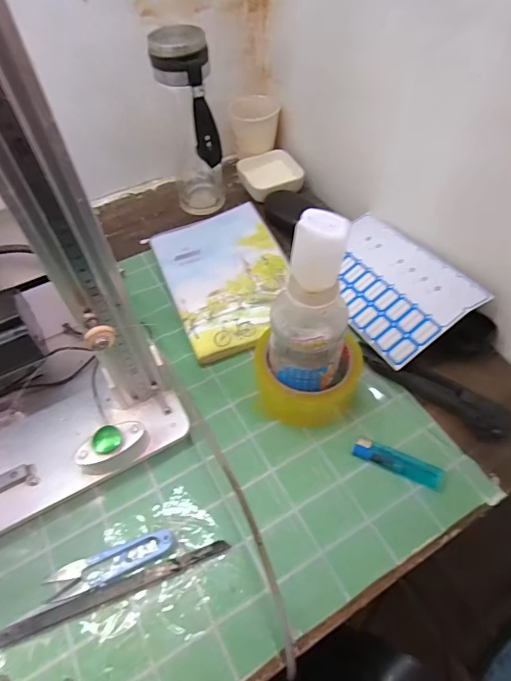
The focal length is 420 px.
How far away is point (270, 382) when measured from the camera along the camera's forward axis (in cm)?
38.3

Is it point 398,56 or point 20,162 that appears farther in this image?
point 398,56

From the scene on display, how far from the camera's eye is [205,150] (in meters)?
0.510

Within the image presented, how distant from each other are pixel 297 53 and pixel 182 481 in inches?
20.36

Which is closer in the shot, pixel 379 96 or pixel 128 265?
pixel 379 96

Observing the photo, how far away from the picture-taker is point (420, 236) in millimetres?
466

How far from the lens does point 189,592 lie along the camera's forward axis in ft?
1.054

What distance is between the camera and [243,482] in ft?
1.197

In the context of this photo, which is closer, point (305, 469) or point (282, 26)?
point (305, 469)

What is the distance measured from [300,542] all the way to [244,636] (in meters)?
0.077

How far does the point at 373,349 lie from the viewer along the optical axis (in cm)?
43.2

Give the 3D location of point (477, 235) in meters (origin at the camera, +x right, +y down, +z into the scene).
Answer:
(0.214, -0.101, 0.404)

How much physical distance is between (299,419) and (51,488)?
224mm

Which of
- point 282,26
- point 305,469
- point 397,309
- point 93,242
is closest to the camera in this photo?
point 93,242

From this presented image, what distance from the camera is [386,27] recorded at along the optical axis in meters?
0.399

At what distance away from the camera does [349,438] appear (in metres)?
0.388

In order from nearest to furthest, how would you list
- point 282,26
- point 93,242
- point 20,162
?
1. point 20,162
2. point 93,242
3. point 282,26

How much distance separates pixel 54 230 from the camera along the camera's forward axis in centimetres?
23.5

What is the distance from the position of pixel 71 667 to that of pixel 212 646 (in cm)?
10.1

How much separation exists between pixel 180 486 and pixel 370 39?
473 mm

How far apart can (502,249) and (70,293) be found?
0.371 metres

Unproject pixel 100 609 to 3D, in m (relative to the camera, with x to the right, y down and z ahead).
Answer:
(-0.117, 0.203, 0.317)

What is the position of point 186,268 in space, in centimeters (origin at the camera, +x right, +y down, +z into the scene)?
(-8.3, -8.7, 50.7)
